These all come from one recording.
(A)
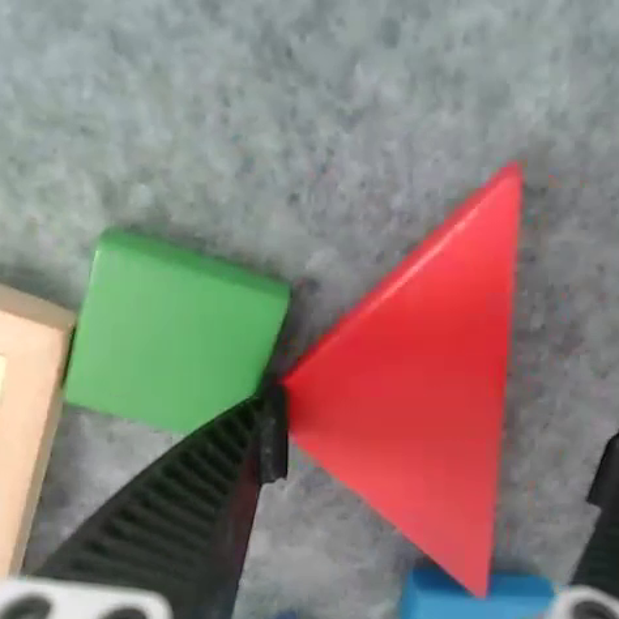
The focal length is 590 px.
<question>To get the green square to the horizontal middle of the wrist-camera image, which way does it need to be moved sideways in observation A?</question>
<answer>right</answer>
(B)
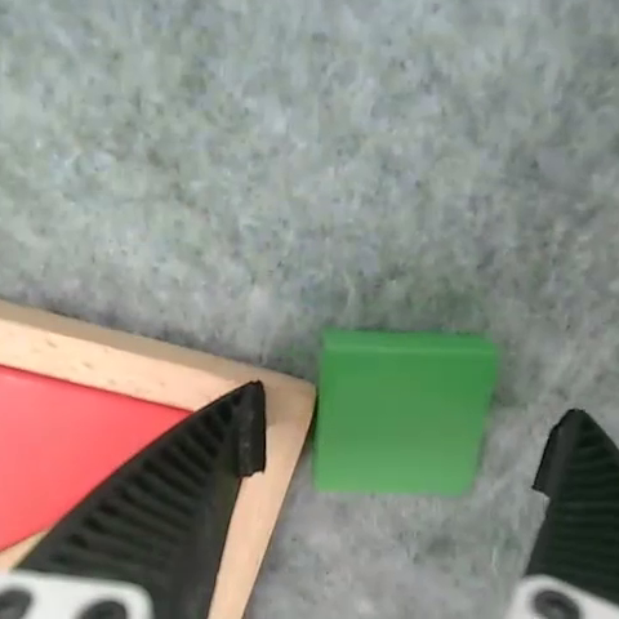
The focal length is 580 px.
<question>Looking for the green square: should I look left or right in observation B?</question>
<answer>right</answer>
